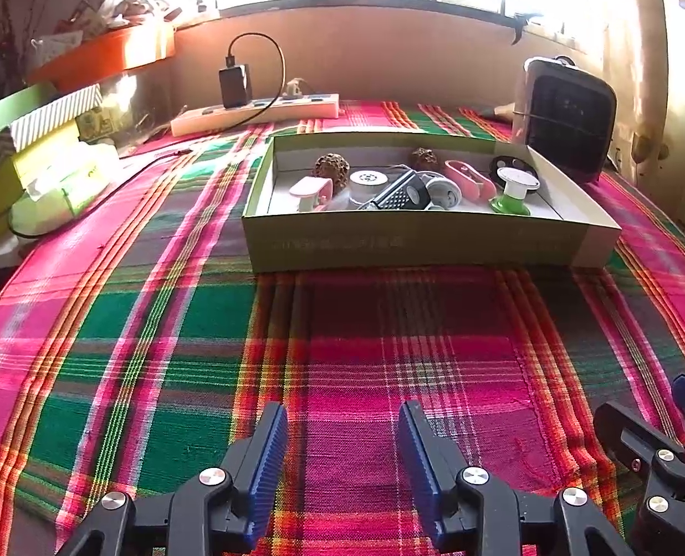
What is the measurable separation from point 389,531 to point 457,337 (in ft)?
0.30

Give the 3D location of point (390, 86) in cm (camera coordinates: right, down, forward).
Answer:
(9.2, -37.6, 58.5)

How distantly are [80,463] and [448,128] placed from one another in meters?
0.51

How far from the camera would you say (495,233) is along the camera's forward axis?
174 millimetres

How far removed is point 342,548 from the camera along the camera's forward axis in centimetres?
8.4

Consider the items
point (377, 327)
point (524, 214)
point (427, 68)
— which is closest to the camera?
point (377, 327)

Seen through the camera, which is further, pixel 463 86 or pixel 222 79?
pixel 463 86

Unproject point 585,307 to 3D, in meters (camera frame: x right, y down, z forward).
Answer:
(0.146, 0.013, 0.168)

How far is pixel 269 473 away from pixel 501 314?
0.14 m

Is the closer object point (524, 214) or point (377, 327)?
point (377, 327)

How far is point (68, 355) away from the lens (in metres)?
0.14

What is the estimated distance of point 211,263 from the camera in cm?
19.7

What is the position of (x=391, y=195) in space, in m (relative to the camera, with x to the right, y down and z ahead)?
(0.028, -0.049, 0.195)

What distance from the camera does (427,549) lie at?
82mm

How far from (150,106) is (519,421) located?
71.3cm

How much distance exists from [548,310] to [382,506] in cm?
13.8

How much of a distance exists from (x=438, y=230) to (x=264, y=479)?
0.14 metres

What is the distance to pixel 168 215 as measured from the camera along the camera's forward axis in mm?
250

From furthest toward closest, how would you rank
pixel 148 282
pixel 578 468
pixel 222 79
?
pixel 222 79 → pixel 148 282 → pixel 578 468

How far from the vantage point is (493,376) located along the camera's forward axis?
13.5cm

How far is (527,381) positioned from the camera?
132 mm

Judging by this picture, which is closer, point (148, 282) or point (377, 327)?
point (377, 327)

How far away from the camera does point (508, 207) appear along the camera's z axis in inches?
9.23
